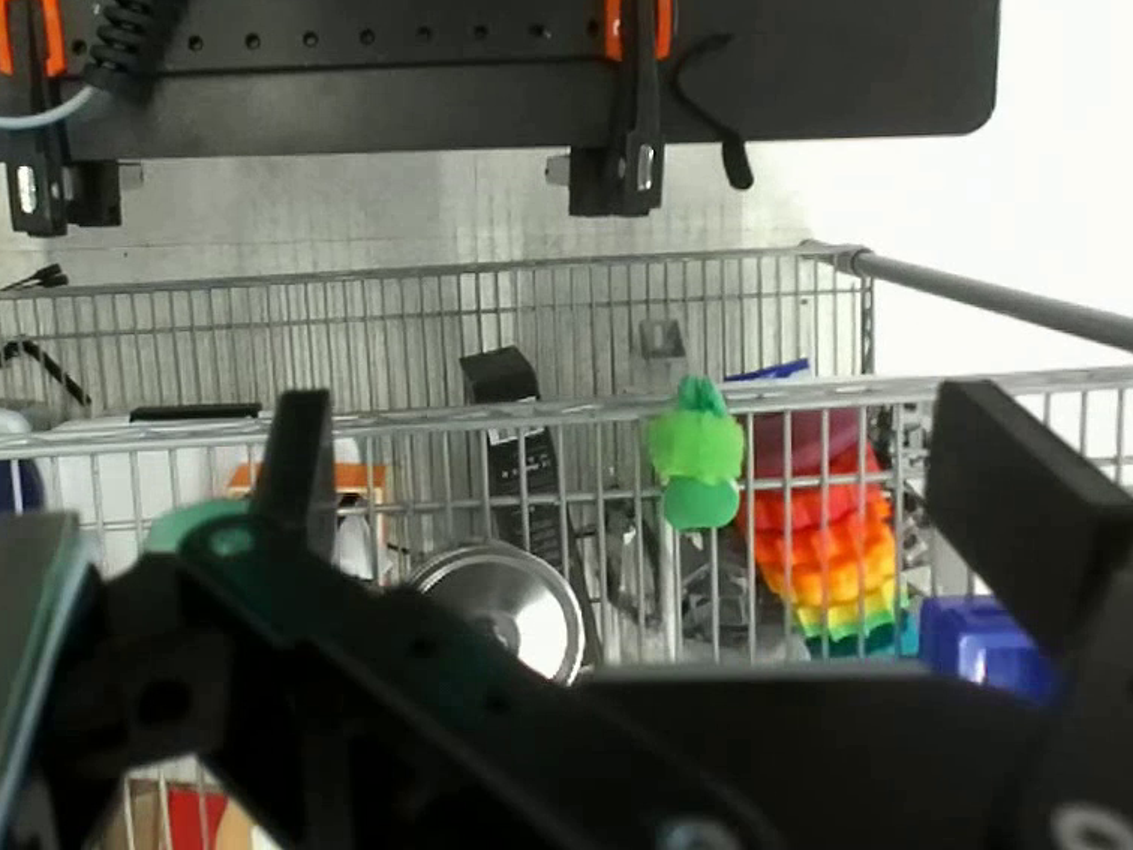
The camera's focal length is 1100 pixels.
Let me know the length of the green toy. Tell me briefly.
The estimated length of the green toy is 76 millimetres.
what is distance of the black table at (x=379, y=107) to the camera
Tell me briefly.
The black table is at a depth of 513 millimetres.
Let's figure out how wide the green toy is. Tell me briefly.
Edge to edge, the green toy spans 46 millimetres.
